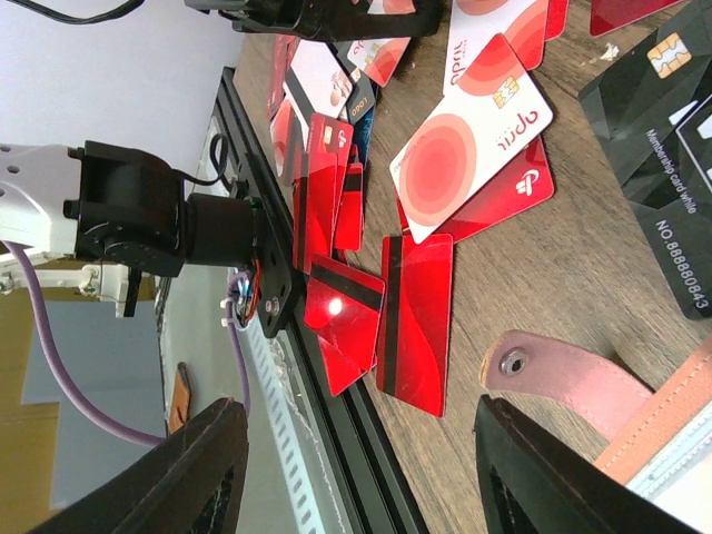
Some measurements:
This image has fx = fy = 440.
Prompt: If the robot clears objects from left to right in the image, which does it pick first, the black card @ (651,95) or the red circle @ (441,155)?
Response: the red circle

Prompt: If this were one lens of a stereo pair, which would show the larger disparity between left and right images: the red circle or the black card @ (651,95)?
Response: the black card

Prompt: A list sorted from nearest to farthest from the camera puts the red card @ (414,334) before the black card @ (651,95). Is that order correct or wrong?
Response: wrong

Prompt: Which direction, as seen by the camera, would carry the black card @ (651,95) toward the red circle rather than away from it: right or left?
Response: left

